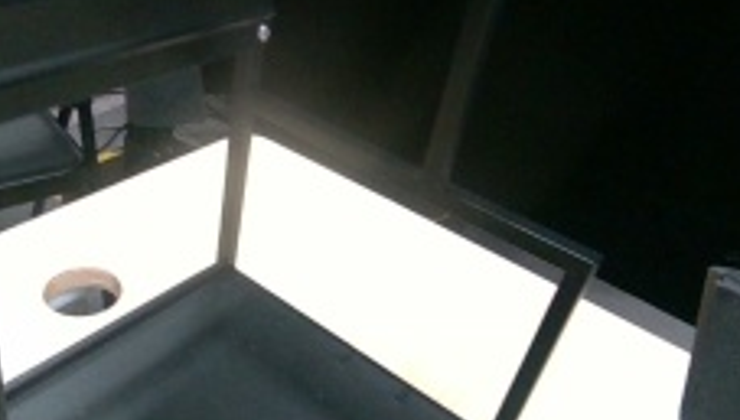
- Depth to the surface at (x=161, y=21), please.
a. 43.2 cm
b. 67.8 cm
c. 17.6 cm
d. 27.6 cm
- d. 27.6 cm
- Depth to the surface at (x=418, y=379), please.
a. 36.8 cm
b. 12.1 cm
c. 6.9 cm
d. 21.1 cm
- a. 36.8 cm
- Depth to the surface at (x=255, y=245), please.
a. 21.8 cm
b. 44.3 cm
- b. 44.3 cm
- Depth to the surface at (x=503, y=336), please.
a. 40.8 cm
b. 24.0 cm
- a. 40.8 cm
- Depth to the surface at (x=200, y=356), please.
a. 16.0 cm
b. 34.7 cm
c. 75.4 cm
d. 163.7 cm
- b. 34.7 cm
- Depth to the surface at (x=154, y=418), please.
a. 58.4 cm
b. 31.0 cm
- b. 31.0 cm
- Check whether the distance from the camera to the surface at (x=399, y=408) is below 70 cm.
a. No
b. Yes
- b. Yes
